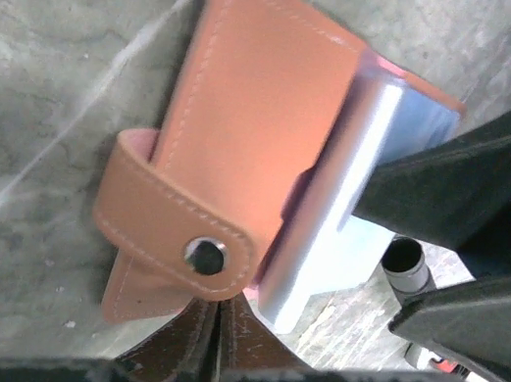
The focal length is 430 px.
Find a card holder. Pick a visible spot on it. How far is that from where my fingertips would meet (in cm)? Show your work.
Where the fingertips would meet: pixel (222, 287), depth ≈ 14.9 cm
Card holder: pixel (202, 175), depth ≈ 11.5 cm
Forward = object depth - fingertip depth = 11.5 - 14.9 = -3.4 cm
Right of the fingertips ≈ -0.4 cm
Down from the fingertips ≈ -3.4 cm
Distance = √(forward² + right² + down²) = √((-3.4)² + (-0.4)² + (-3.4)²) = 4.8 cm
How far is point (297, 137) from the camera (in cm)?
12.1
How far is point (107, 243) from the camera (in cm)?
12.3
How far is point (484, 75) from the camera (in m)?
0.212
